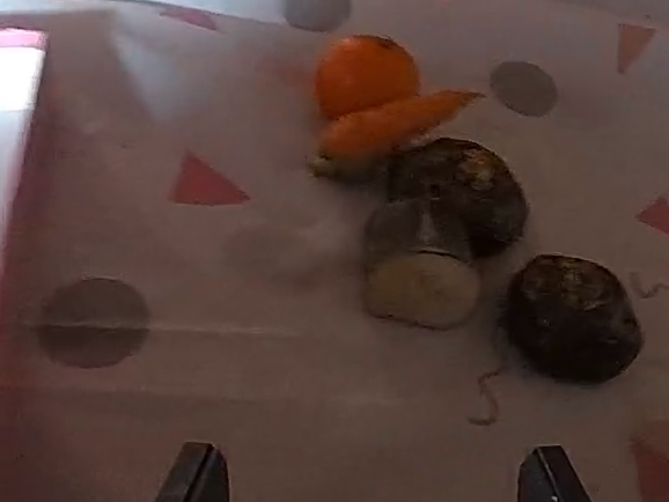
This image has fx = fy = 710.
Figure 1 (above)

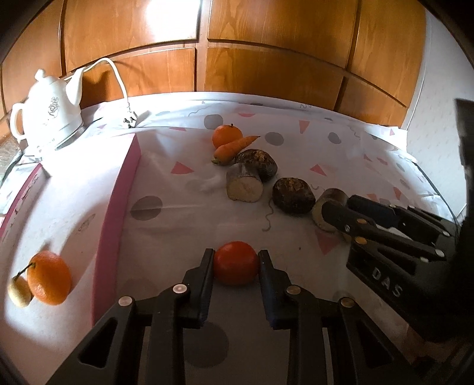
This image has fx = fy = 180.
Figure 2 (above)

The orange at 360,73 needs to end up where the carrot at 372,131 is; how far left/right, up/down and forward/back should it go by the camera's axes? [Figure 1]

Right: 0.4 cm; down: 2.3 cm; back: 1.2 cm

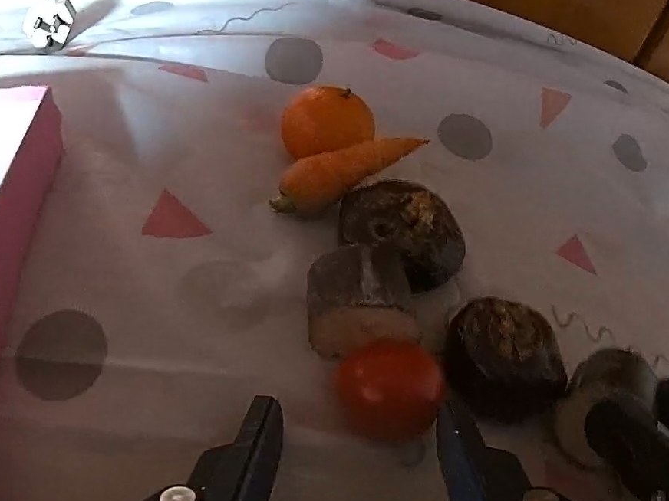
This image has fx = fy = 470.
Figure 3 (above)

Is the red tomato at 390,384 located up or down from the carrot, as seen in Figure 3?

Down

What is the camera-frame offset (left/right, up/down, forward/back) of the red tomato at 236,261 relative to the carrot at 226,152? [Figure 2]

Right: 1.1 cm; down: 9.2 cm; back: 9.4 cm

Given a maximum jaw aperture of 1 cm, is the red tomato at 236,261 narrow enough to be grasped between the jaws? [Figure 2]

No

